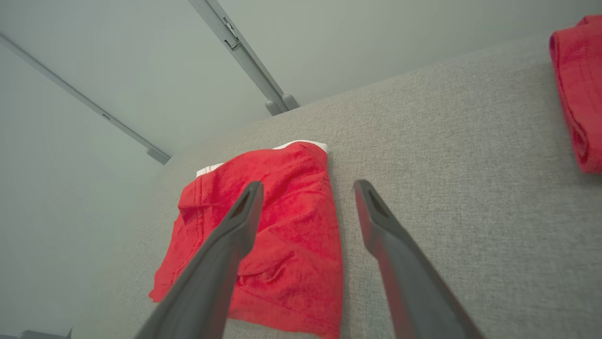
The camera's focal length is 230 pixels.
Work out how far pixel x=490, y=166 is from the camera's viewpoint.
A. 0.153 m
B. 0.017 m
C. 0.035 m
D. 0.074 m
A.
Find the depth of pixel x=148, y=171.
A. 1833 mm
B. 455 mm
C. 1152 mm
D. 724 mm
C.
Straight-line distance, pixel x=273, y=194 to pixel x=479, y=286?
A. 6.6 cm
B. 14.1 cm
B.
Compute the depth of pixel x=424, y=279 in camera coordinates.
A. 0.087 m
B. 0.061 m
B.
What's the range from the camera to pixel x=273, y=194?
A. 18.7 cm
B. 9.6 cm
A.
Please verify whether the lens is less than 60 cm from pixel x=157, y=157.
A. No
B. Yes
A.
